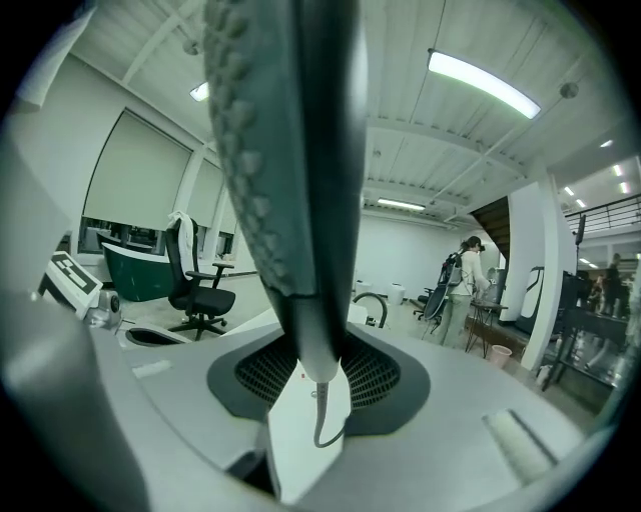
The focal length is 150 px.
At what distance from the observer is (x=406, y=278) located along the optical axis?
168.50 inches

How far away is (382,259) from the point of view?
4.481m

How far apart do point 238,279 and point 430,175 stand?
202.18 inches

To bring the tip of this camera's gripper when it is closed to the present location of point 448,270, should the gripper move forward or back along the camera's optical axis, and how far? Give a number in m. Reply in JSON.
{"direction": "forward", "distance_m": 1.408}

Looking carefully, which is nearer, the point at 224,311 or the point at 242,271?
the point at 224,311

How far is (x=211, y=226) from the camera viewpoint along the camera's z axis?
3144 millimetres

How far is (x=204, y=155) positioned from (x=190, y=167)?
18.16 inches

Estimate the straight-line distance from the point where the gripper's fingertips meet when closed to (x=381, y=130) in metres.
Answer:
2.285

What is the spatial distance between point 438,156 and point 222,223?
15.938ft

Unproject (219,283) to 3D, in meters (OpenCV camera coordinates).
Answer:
(-2.347, 0.759, 3.074)

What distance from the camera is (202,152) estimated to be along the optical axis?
2.243 m

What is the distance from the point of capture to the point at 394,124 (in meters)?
1.497

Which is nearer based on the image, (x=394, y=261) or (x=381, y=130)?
(x=381, y=130)

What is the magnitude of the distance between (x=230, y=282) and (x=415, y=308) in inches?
188.33

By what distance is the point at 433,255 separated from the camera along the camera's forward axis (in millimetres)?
4127

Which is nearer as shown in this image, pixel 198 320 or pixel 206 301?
pixel 206 301

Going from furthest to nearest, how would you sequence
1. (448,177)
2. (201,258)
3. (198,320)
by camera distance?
(201,258)
(448,177)
(198,320)

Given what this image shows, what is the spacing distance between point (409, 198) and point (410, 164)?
135.7 centimetres

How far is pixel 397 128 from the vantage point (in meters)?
1.489

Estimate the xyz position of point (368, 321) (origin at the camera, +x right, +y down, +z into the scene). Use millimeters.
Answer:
(320, 490, 966)

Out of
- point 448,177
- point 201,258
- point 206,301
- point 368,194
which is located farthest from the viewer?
point 368,194

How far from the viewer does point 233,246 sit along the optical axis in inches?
156.71

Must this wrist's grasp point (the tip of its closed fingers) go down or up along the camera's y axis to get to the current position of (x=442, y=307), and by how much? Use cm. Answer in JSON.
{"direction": "down", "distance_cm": 64.2}

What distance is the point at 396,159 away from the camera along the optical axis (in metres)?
2.308

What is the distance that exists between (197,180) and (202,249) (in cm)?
161.7

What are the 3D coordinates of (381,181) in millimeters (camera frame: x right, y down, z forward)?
(1347, -1573, 3134)

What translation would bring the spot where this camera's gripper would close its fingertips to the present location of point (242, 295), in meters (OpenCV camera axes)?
(-1.595, 0.861, 2.709)
